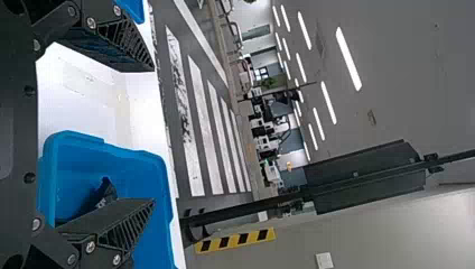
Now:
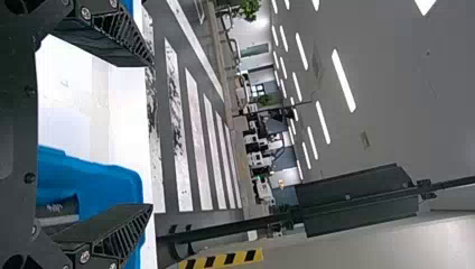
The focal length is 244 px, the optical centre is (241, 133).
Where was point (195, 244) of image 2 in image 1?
[209, 227]
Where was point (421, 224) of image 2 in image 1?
[429, 198]
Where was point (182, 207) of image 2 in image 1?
[194, 193]
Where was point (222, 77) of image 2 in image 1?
[225, 62]
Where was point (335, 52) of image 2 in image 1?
[339, 29]
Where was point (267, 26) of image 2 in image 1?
[267, 6]
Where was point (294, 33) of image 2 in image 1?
[296, 12]
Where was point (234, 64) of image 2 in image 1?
[236, 48]
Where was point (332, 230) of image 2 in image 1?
[341, 206]
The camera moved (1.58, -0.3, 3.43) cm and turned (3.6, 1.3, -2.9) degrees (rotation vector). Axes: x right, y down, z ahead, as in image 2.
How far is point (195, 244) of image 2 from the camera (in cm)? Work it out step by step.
Same point in image 1: (209, 227)
Lens distortion: small
Corrected for the turn = (209, 227) rotated by (-3.6, -1.3, 2.9) degrees = (197, 243)
Disparity in x = 197 − 195 = 2 px, too small to triangulate
Depth by eye ≈ 274.1 cm
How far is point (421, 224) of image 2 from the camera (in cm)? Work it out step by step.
Same point in image 1: (429, 198)
Lens distortion: small
Corrected for the turn = (429, 198) rotated by (-3.6, -1.3, 2.9) degrees = (420, 223)
Disparity in x = 420 − 421 = -1 px, too small to triangulate
Depth by eye ≈ 200.5 cm
